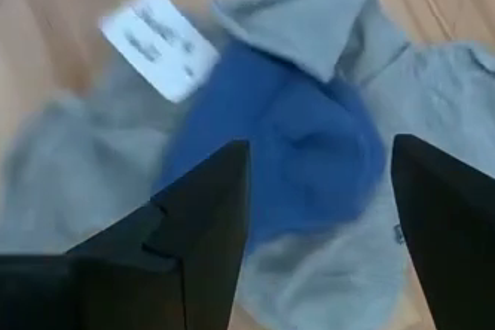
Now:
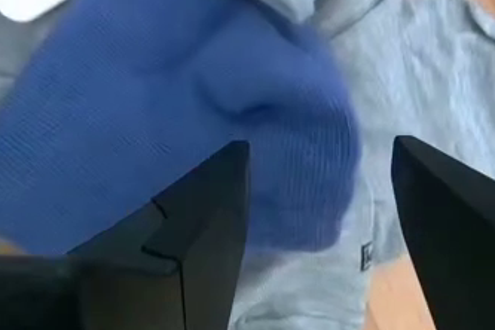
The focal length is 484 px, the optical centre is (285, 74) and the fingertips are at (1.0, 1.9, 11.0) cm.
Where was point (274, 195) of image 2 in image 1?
[320, 195]
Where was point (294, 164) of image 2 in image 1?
[331, 168]
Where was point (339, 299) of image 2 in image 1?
[384, 263]
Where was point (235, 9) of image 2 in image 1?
[291, 79]
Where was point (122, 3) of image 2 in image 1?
[227, 85]
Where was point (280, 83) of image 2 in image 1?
[322, 120]
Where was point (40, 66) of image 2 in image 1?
[186, 126]
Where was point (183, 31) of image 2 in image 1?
[262, 96]
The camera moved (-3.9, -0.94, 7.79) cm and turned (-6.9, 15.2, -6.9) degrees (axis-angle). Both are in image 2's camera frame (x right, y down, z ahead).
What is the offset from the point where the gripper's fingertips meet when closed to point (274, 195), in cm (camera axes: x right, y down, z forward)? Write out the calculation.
Same point in image 1: (320, 195)
Lens distortion: small
With the camera's turn undone = (320, 195) rotated by (6.9, -15.2, 6.9) degrees = (180, 132)
Shift in x = 180 − 274 = -94 px
Pixels from centre = 180 − 285 = -105 px
Depth = (focal length × move right − pixels from centre × move ahead) ÷ shift = (484 × (-3.9) − (-105) × 7.79) ÷ (-94) = (-1887.6 − (-817.95)) ÷ (-94) = -1069.65 ÷ (-94) = 11.4 cm
Right of the camera = (x − centre x) × depth ÷ focal length = (274 − 285) × 11.4 ÷ 484 = -0.3 cm
Down from the camera = (y − centre y) × depth ÷ focal length = (195 − 74) × 11.4 ÷ 484 = 2.9 cm
Offset = (right, down, depth) − fingertips = (-0.3, 2.9, 11.4) − (1.0, 1.9, 11.0) = (-1.3, 1.0, 0.4) cm
Would closing now pinch that exact spot? maybe
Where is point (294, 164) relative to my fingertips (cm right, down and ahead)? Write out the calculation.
Same point in image 1: (331, 168)
Lens distortion: small
With the camera's turn undone = (331, 168) rotated by (6.9, -15.2, 6.9) degrees = (194, 106)
Shift in x = 194 − 294 = -100 px
Pixels from centre = 194 − 285 = -91 px
Depth = (focal length × move right − pixels from centre × move ahead) ÷ shift = (484 × (-3.9) − (-91) × 7.79) ÷ (-100) = (-1887.6 − (-708.89)) ÷ (-100) = -1178.71 ÷ (-100) = 11.8 cm
Right of the camera = (x − centre x) × depth ÷ focal length = (294 − 285) × 11.8 ÷ 484 = 0.2 cm
Down from the camera = (y − centre y) × depth ÷ focal length = (164 − 74) × 11.8 ÷ 484 = 2.2 cm
Offset = (right, down, depth) − fingertips = (0.2, 2.2, 11.8) − (1.0, 1.9, 11.0) = (-0.8, 0.3, 0.8) cm
Would closing now pinch that exact spot? maybe
